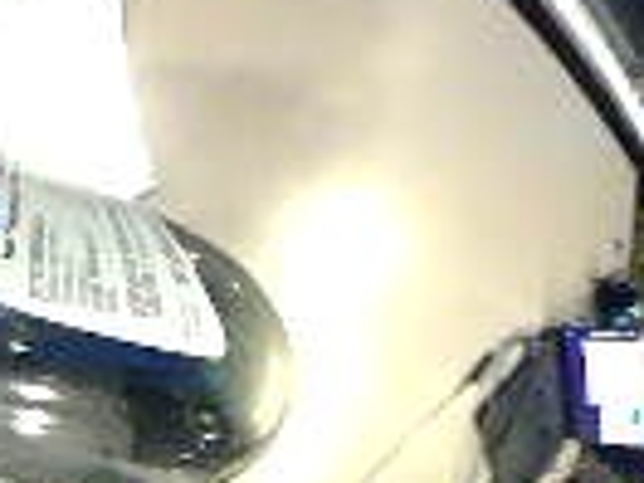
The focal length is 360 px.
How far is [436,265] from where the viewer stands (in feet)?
1.64

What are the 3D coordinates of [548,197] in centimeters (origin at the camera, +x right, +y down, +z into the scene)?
(45.0, -7.5, 65.2)

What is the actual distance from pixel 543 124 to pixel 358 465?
0.69 meters

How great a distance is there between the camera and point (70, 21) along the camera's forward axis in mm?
263

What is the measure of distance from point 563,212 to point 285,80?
64.1 cm

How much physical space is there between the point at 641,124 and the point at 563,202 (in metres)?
2.23

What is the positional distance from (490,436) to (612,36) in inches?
102.36

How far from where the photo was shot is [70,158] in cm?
28.0

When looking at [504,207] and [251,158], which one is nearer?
[251,158]

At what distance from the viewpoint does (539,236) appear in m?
0.63

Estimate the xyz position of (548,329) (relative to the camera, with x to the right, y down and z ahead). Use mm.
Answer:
(440, 186, 649)

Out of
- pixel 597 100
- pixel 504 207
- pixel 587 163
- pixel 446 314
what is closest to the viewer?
pixel 446 314

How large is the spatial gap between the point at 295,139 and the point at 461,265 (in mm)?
309

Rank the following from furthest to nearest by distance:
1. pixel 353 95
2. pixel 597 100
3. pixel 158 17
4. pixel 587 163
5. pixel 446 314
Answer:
pixel 597 100
pixel 587 163
pixel 446 314
pixel 353 95
pixel 158 17

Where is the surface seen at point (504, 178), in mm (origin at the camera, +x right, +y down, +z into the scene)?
(311, -101, 576)

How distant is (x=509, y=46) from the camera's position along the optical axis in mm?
589

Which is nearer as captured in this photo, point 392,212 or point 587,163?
point 392,212

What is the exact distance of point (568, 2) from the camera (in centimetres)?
140.4

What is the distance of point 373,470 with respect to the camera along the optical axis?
0.47m

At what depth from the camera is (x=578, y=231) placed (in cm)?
72.3

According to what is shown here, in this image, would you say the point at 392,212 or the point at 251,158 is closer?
the point at 251,158

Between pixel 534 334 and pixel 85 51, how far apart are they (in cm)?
80.0

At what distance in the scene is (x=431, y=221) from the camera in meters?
0.49
